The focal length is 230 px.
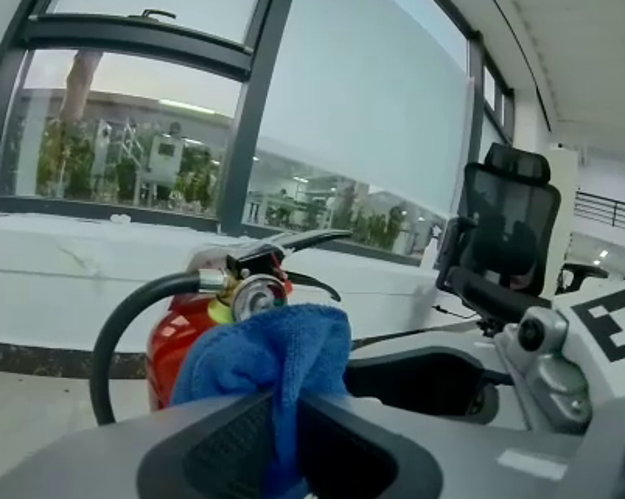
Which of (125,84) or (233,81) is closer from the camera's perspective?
(125,84)

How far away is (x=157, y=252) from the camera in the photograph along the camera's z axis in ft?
1.532

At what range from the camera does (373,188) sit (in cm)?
125.9

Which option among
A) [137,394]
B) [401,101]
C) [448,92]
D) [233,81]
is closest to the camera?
[137,394]

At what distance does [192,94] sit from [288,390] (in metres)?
0.990

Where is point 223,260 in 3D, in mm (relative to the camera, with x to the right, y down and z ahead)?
(-59, 7, 148)

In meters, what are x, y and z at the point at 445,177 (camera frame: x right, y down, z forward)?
(0.978, -0.533, 1.630)

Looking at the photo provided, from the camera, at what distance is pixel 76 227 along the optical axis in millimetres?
414

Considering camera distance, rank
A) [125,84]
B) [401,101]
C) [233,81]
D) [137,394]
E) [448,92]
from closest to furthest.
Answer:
[137,394] < [125,84] < [233,81] < [401,101] < [448,92]

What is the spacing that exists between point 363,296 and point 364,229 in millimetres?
506

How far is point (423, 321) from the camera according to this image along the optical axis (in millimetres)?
1203

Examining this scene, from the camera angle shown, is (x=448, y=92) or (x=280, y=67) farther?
(x=448, y=92)

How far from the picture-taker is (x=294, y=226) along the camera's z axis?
1.040 m

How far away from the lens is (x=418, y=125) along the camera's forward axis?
1.358m

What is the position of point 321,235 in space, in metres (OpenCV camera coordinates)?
(0.007, -0.011, 0.185)

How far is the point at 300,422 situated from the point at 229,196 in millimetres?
787

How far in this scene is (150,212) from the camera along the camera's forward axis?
0.674 meters

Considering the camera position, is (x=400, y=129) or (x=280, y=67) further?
(x=400, y=129)

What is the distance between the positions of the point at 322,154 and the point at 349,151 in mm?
157

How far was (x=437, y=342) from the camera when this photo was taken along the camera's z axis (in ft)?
0.469

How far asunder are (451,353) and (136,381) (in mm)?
710

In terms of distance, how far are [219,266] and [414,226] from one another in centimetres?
156.8

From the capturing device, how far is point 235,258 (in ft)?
0.474
